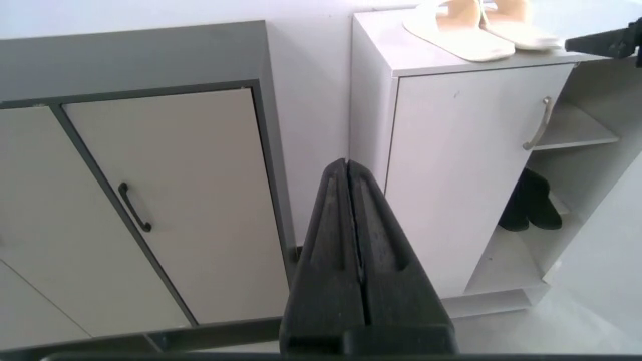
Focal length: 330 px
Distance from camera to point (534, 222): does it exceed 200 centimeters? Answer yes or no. No
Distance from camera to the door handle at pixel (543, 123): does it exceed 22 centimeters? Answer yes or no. Yes
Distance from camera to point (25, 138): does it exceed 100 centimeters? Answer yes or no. No
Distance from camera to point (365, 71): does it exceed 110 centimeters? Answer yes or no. No
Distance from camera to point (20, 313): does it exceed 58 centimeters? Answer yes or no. Yes
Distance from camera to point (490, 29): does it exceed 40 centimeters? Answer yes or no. Yes
